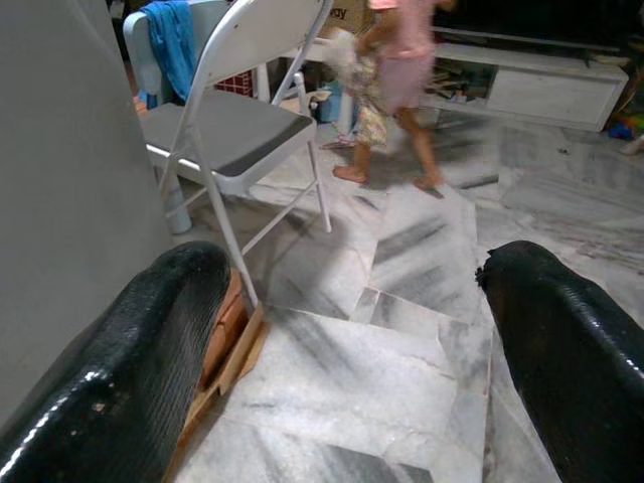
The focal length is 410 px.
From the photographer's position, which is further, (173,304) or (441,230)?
(441,230)

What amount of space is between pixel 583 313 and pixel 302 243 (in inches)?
48.23

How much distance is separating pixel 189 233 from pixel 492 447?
100.7cm

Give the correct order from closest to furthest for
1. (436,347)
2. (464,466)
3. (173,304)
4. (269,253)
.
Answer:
(173,304) → (464,466) → (436,347) → (269,253)

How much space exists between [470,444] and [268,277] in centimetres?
64.6

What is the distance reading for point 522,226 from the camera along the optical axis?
4.582 ft

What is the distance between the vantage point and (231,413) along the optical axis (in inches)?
33.93

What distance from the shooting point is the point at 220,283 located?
99 millimetres

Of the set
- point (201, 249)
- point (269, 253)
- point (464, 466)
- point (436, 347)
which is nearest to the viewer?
point (201, 249)

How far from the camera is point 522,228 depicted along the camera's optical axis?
1.39 metres

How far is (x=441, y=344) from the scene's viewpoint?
39.72 inches

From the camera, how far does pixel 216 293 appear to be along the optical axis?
0.10 m

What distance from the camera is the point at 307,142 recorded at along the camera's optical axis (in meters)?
1.06

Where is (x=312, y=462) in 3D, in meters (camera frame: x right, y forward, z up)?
(-0.018, 0.798, -0.436)

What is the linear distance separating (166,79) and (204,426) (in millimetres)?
819

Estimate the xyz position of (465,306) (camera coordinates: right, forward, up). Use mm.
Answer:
(388, 1107, -182)

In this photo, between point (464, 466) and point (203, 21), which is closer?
point (464, 466)

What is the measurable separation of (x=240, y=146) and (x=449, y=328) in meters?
0.68

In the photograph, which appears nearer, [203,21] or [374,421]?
[374,421]

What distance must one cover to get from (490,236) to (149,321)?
1.41m

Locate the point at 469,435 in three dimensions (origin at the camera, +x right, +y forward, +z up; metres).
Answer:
(0.307, 0.848, -0.407)

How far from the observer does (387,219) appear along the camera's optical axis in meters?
1.40

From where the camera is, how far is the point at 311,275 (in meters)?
1.18
